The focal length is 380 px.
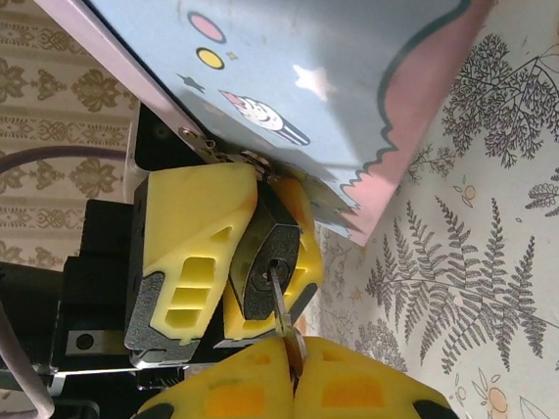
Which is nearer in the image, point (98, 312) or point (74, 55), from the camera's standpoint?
point (98, 312)

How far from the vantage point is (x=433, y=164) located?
22.8cm

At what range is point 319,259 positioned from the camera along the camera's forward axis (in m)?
0.124

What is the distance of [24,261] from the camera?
2.038ft

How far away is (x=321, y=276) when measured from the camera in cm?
12.9

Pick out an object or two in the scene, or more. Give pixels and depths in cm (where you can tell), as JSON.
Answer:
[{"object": "cartoon-printed zip bag", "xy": [314, 67]}, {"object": "table", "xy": [520, 272], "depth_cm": 16.4}, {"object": "padlock", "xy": [267, 260], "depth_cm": 11.0}, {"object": "key", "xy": [285, 319]}]

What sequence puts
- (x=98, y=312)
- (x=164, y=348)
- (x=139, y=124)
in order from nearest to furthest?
(x=164, y=348) < (x=98, y=312) < (x=139, y=124)

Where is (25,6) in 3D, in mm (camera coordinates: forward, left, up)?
(597, 392, 314)

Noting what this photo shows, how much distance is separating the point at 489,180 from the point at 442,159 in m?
0.039

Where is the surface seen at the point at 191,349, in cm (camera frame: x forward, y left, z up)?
(13.6, 3.1, -5.0)

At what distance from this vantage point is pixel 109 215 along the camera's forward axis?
162 millimetres

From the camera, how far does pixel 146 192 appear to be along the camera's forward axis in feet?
0.400

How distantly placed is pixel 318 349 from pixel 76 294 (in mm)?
107

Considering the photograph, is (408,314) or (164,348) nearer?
(164,348)

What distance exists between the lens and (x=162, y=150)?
184mm

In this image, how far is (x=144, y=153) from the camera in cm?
18.1

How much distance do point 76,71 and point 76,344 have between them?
601 millimetres

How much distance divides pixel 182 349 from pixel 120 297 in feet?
0.123
